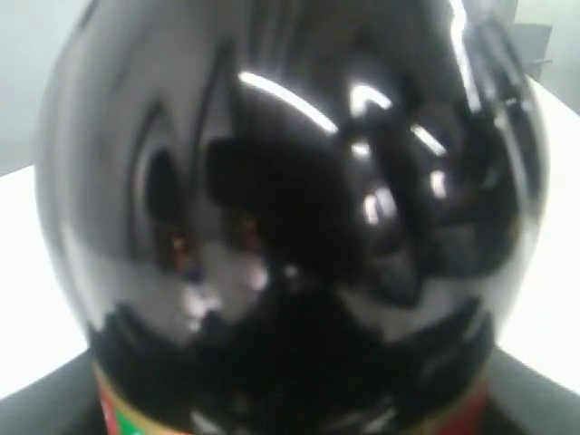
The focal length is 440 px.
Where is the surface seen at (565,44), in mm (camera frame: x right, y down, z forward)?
(1489, -820, 2420)

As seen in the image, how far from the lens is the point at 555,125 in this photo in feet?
2.176

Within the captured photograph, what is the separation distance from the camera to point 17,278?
1.034ft

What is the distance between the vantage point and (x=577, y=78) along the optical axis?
237.8 cm

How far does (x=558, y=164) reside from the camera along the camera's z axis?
50.8 centimetres

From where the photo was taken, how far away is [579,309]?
0.276 metres

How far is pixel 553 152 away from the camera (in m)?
0.550

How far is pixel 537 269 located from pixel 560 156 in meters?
0.276

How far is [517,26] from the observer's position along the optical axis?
8.027 feet

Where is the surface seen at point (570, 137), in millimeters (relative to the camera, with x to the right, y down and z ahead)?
(378, -81, 604)

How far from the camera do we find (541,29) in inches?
97.69

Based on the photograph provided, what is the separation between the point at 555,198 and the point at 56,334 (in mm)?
427

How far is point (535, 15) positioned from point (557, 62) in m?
0.302

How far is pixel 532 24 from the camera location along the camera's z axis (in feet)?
8.138

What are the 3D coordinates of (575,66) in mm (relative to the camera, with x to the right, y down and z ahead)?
(1514, -692, 2383)
